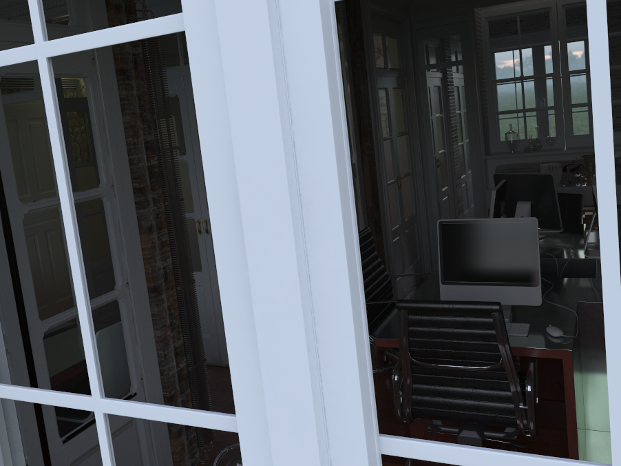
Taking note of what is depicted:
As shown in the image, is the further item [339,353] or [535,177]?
[535,177]

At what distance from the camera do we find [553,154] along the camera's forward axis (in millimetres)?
5975

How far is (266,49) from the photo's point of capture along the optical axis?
679mm

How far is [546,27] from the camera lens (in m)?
5.88

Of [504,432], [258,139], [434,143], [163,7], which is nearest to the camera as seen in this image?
[258,139]

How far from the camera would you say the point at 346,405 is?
0.76m

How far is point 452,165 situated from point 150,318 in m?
5.73

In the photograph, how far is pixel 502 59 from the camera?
613 centimetres

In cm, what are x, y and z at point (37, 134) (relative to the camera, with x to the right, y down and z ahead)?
(-100, -36, 222)

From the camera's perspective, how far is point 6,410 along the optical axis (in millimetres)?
1253

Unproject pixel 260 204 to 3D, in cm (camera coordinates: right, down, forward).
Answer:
(-6, -3, 73)

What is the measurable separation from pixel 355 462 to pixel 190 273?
2248 millimetres

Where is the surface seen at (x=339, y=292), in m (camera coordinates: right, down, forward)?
(0.03, 0.07, 0.72)

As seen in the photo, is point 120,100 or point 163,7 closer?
point 120,100

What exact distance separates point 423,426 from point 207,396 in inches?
46.4

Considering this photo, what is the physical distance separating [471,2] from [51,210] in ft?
15.9

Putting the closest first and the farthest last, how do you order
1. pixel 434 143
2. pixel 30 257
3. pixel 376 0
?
1. pixel 30 257
2. pixel 376 0
3. pixel 434 143

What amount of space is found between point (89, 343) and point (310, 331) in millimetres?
407

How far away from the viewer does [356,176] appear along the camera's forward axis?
15.9ft

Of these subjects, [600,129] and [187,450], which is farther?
[187,450]

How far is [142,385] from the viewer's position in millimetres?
2703

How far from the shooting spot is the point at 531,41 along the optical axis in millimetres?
5970

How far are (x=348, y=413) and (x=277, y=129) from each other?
1.15ft
